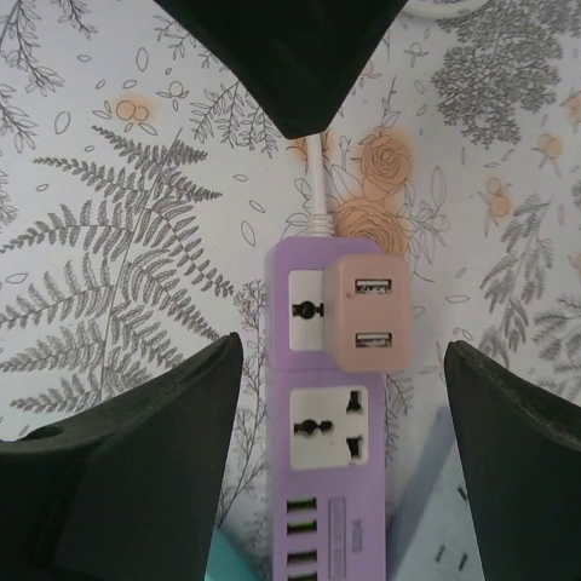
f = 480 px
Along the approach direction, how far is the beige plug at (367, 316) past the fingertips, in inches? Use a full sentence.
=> Only counting the approach direction, the beige plug at (367, 316) is forward of the fingertip plane by 0.5 inches.
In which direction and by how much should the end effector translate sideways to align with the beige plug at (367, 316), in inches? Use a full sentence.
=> To be in line with the beige plug at (367, 316), the fingertips should slide 0.3 inches to the right.
